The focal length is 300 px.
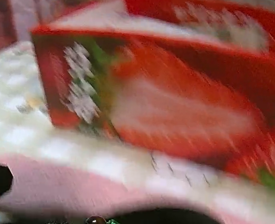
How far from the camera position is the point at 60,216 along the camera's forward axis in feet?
0.78

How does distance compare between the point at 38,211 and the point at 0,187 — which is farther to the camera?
the point at 38,211

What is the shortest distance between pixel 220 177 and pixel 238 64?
0.12 m

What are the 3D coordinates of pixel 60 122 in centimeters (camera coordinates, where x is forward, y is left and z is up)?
(36.8, 9.6, -1.2)

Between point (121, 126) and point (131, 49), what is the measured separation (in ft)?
0.30

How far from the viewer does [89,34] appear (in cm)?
28.2

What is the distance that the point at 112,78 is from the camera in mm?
298

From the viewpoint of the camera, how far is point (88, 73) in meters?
0.31

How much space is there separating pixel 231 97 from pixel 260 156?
0.06m

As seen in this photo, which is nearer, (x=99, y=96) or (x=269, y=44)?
(x=99, y=96)

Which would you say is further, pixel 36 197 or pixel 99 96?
pixel 99 96

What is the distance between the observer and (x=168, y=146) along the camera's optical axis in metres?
0.31

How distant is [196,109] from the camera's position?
0.27 m

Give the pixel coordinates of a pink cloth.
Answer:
[89, 191]

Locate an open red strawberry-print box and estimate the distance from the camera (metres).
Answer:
(190, 91), 0.266 metres

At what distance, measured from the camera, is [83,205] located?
24.1 centimetres

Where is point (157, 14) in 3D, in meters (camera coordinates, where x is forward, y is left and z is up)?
(0.477, -0.038, 0.162)

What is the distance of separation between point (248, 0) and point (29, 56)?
46.9cm

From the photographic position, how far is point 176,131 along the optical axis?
29.6cm
